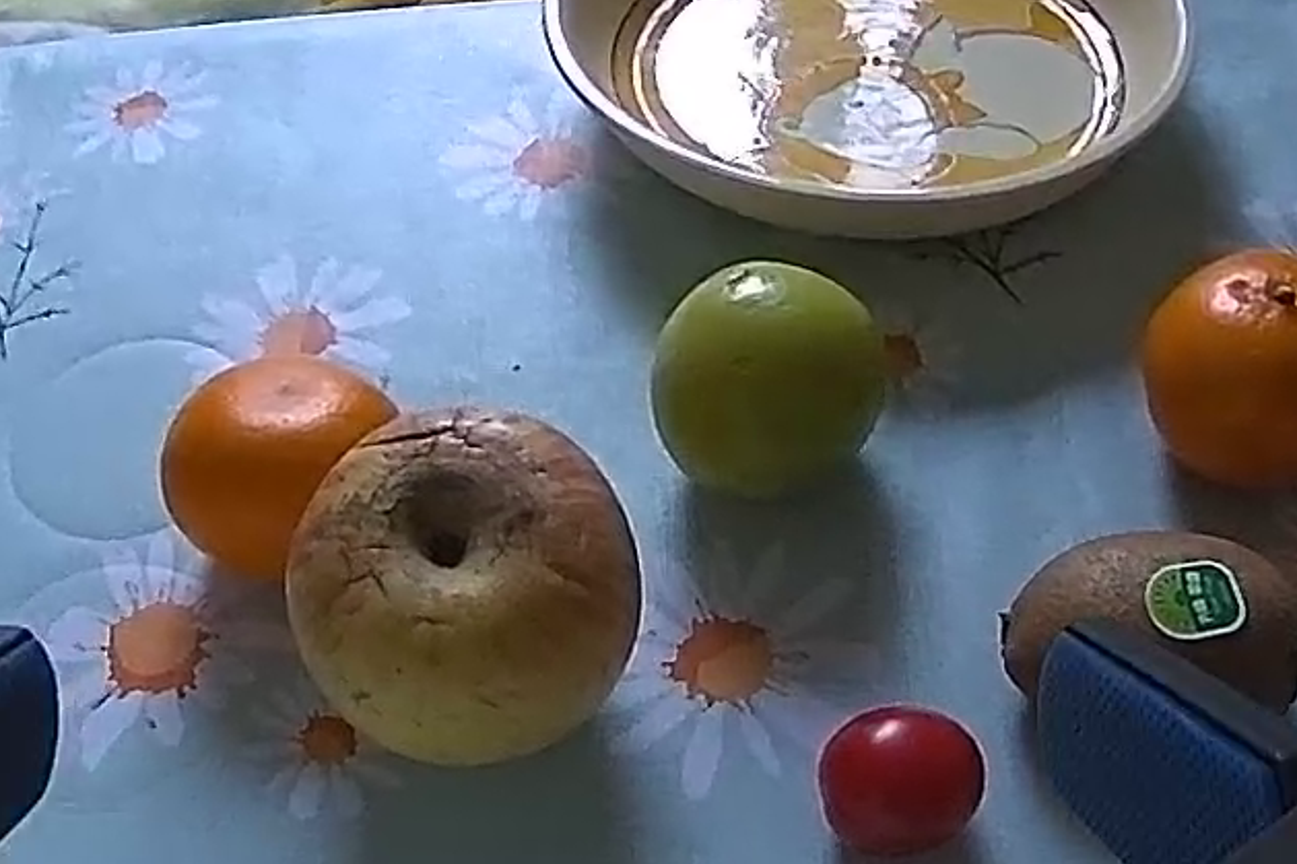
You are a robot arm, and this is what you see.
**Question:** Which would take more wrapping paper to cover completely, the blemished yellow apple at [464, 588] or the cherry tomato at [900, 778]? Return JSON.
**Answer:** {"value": "the blemished yellow apple"}

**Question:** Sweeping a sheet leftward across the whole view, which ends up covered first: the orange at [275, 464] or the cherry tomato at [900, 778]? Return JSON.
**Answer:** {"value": "the cherry tomato"}

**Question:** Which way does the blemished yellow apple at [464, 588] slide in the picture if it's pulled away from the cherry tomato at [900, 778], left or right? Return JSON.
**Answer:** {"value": "left"}

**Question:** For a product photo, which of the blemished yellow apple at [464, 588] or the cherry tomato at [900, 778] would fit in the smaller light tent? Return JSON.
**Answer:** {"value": "the cherry tomato"}

